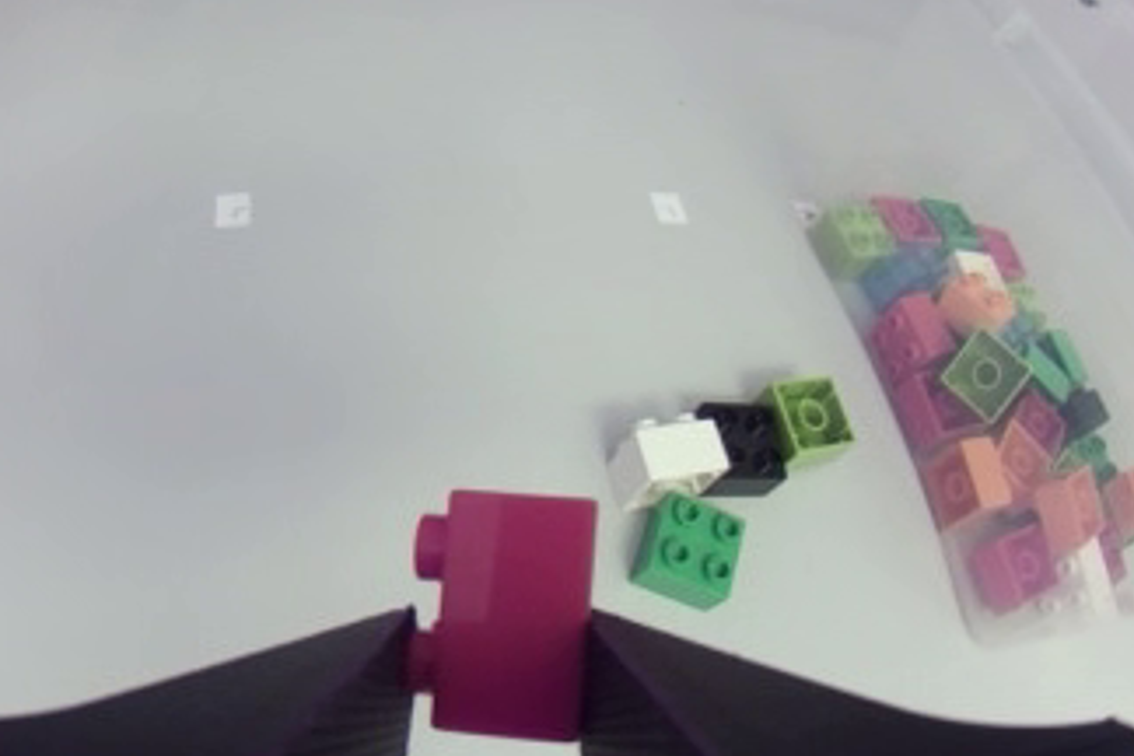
The image puts the red brick at (509, 607) at a depth of 10.2 centimeters.
The image puts the black brick at (740, 442) at a depth of 29.1 centimeters.
The image puts the green brick at (691, 551) at a depth of 26.3 centimeters.
The image puts the lime brick at (806, 421) at a depth of 31.0 centimeters.
The image puts the white brick at (663, 460) at a depth of 26.7 centimeters.
Side to side, the width of the red brick at (509, 607) is about 2.0 centimeters.
